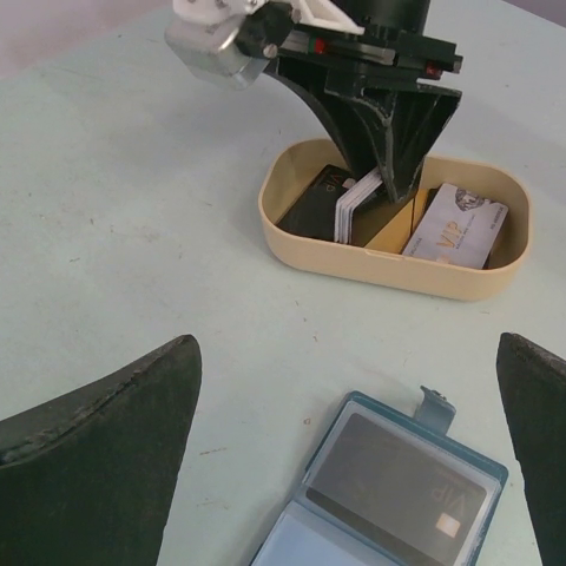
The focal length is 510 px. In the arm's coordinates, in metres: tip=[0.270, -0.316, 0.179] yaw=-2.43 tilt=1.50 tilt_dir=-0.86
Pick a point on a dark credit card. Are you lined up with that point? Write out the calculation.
Dark credit card: pixel (383, 486)
Spot straight below the gripper: (341, 484)
Gap right in the image ≈ 0.024 m
Gap up in the image ≈ -0.002 m
Image right, in the arm's axes = (cos(yaw), sin(yaw)) = (cos(-2.43), sin(-2.43)) = (-0.757, -0.653)
Image up, in the arm's axes = (-sin(yaw), cos(yaw)) = (0.653, -0.757)
Move = gap right × image right + gap up × image up = 0.024 × (-0.757, -0.653) + (-0.002) × (0.653, -0.757) = (-0.019, -0.014) m
Goal = tip + move = (0.270, -0.316) + (-0.019, -0.014) = (0.251, -0.330) m
Length of the move = √((-0.019)² + (-0.014)²) = 0.024 m
Lined up (within 0.02 m)? 0.024 ≥ 0.02, so no
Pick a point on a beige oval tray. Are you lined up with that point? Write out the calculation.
Beige oval tray: pixel (374, 264)
Spot straight below the gripper: (341, 484)
Gap right in the image ≈ 0.020 m
Gap up in the image ≈ 0.133 m
Image right, in the arm's axes = (cos(yaw), sin(yaw)) = (cos(-2.43), sin(-2.43)) = (-0.757, -0.653)
Image up, in the arm's axes = (-sin(yaw), cos(yaw)) = (0.653, -0.757)
Move = gap right × image right + gap up × image up = 0.020 × (-0.757, -0.653) + 0.133 × (0.653, -0.757) = (0.072, -0.114) m
Goal = tip + move = (0.270, -0.316) + (0.072, -0.114) = (0.342, -0.430) m
Length of the move = √(0.072² + (-0.114)²) = 0.135 m
Lined up (within 0.02 m)? 0.135 ≥ 0.02, so no
